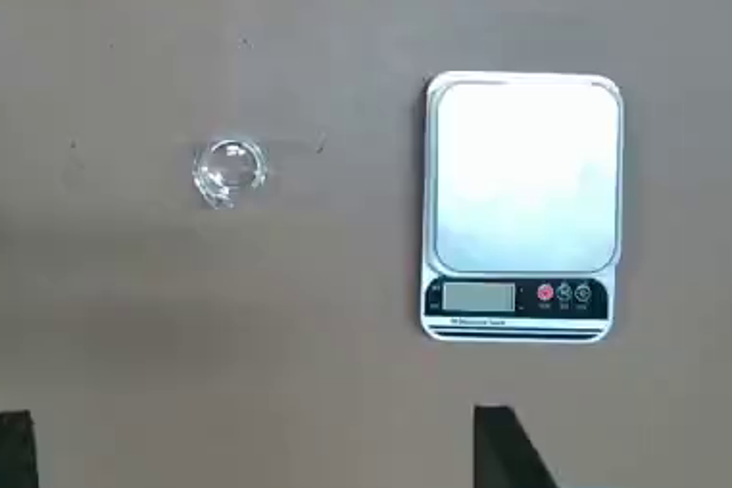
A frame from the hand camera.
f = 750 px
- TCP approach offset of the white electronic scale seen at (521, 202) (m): 0.390
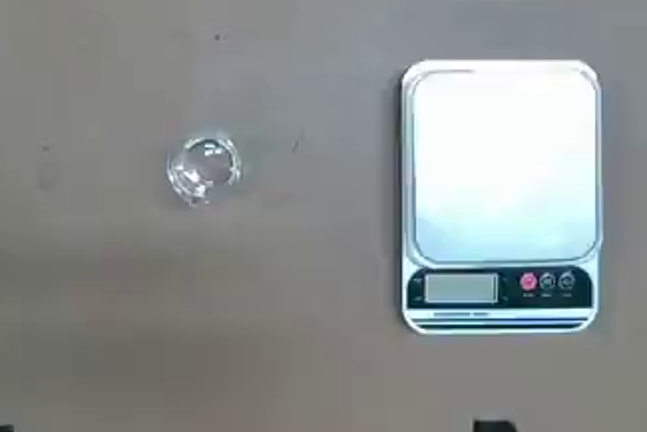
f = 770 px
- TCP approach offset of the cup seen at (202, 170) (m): 0.434
